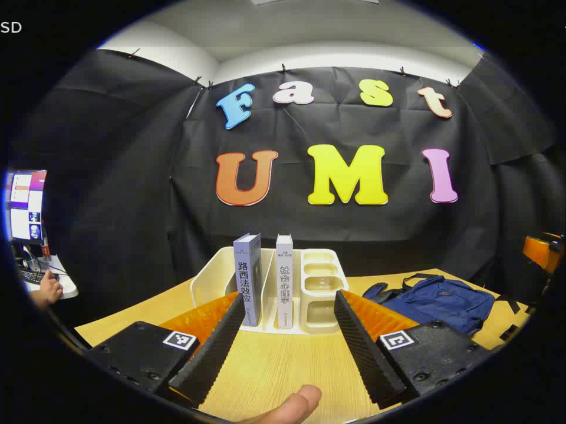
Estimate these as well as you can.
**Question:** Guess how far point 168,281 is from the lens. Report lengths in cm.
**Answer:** Somewhere near 78cm.

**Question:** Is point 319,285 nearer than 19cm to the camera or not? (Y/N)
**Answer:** N.

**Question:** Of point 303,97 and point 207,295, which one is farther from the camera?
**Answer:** I'd go with point 303,97.

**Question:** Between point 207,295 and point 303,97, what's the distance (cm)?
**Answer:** They're about 108cm apart.

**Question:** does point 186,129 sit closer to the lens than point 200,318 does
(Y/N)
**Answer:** N.

